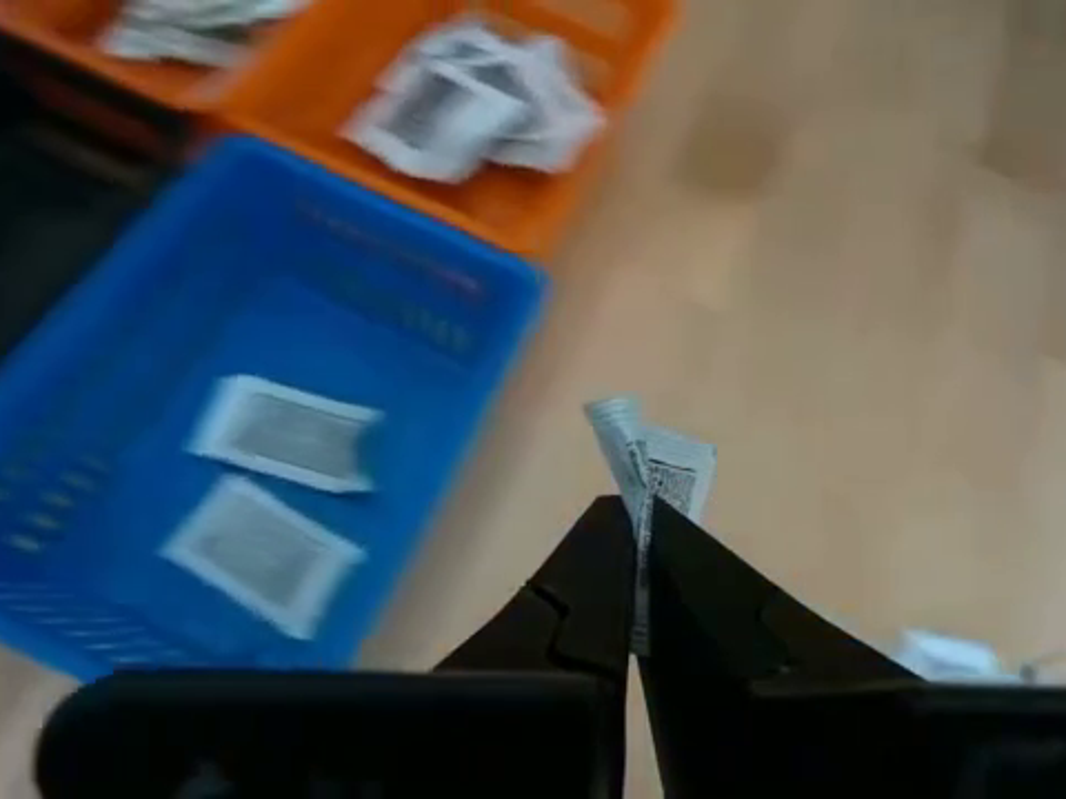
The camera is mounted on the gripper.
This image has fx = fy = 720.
Q1. To put the blue bin at column 280, row 278 at the image centre by turning the camera, should the camera turn left or right?
A1. Left

Q2. Would lifting the blue bin at column 280, row 278 straight up in the picture leave it on the left side of the image?
A2. Yes

